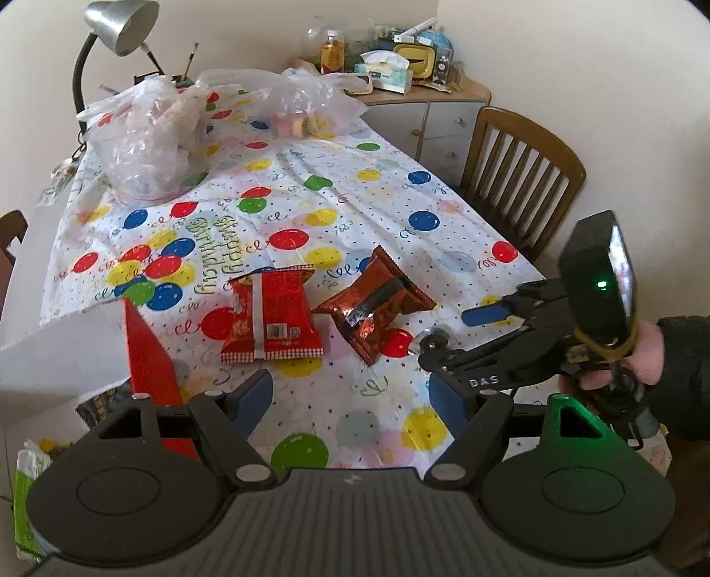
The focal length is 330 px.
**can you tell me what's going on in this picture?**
a table covered with a colorful balloon-print cloth has a couple of shiny packets lying on it, with an open box off to the left. someone on the right is holding a black gripper device over the table. there's a wooden chair and a cabinet with stuff piled on top in the background.

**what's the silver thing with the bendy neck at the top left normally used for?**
lighting up a work area

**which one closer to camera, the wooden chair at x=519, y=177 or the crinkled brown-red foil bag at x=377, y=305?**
The crinkled brown-red foil bag.

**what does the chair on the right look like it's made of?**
it looks like it's made of brown wood.

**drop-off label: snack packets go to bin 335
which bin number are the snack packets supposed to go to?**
they're supposed to go to bin 335.

